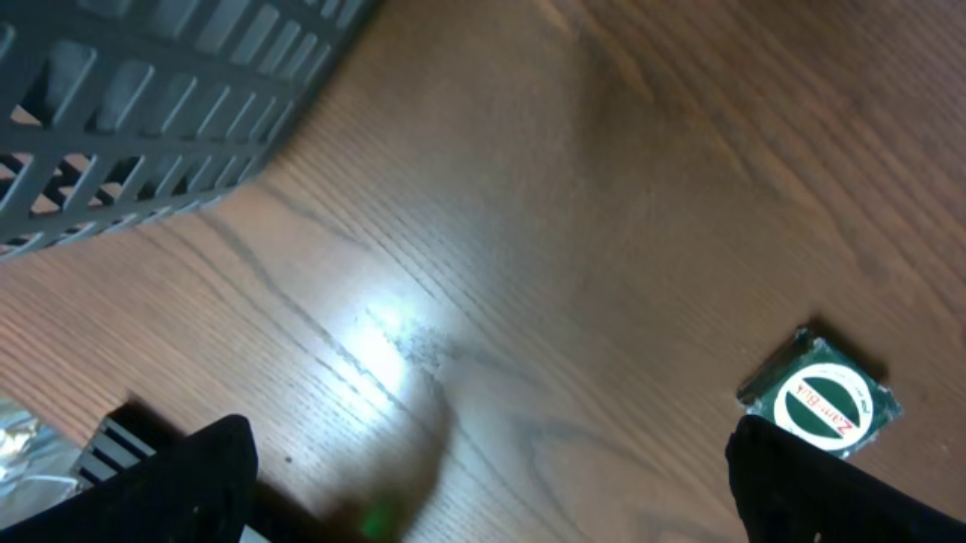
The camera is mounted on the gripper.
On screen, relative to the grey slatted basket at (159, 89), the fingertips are lower.
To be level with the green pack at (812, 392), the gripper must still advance 0.160 meters.
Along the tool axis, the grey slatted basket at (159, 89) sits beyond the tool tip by 0.106 meters.
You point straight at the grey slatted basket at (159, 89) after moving 0.112 meters to the left and 0.055 meters up.
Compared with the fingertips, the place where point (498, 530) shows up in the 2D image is lower.
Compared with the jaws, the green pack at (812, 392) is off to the right.
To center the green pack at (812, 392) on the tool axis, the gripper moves 0.197 meters to the right and 0.122 meters down.
